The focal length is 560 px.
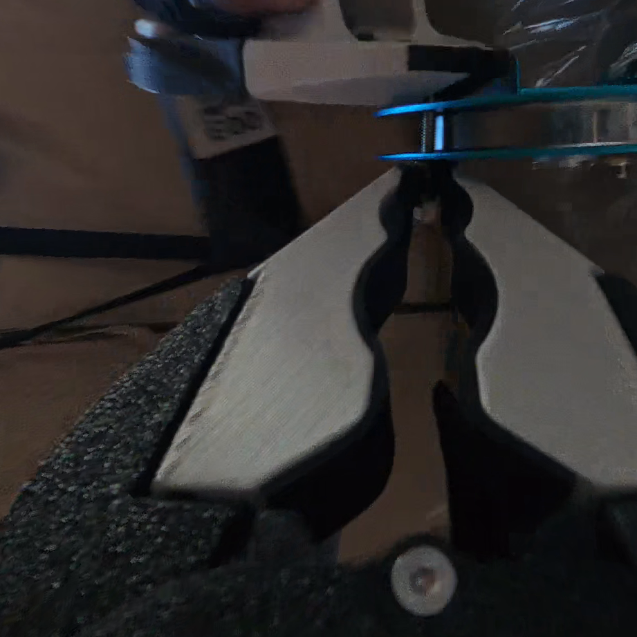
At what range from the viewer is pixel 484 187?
0.112 m

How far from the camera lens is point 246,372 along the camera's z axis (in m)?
0.083

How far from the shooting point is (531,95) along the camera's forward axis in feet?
0.388

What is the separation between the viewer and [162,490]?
0.073 m

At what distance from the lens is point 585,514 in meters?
0.060

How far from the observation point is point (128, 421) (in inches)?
3.16

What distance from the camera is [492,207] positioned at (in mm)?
106

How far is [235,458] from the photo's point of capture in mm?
74

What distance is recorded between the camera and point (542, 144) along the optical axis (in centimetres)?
12.6
